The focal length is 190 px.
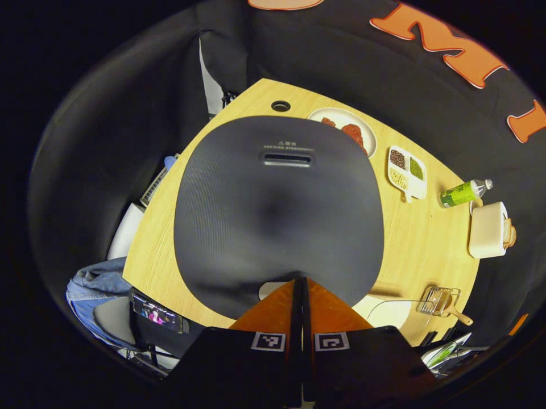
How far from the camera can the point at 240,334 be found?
6.4 centimetres

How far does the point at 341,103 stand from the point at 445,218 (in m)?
0.582

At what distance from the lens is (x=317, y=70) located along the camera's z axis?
0.423 meters

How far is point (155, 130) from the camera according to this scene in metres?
0.674

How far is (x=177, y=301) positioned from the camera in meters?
0.285

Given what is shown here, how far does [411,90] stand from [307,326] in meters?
0.617

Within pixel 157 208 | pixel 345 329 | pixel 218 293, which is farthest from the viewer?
pixel 157 208

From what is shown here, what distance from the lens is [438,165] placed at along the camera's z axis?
1.548ft

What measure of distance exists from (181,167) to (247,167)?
0.864ft

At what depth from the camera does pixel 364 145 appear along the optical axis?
422mm

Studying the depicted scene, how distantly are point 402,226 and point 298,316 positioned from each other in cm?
43.1

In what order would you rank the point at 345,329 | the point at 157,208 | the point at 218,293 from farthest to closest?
the point at 157,208, the point at 218,293, the point at 345,329

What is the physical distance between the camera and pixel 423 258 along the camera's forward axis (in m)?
0.360

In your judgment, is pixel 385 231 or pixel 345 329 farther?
pixel 385 231

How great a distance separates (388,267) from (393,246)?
6.3cm

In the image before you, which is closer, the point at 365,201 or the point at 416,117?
the point at 365,201

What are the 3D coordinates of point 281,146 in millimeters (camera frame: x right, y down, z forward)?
(7, -69, 182)

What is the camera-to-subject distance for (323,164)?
0.597ft

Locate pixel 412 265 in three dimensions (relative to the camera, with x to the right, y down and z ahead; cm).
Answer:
(35.8, 18.7, 34.8)

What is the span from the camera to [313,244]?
0.167m

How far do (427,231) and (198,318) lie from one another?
647 mm

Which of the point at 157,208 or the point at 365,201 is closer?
the point at 365,201

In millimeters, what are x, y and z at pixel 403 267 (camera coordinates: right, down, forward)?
(320, 183, 343)
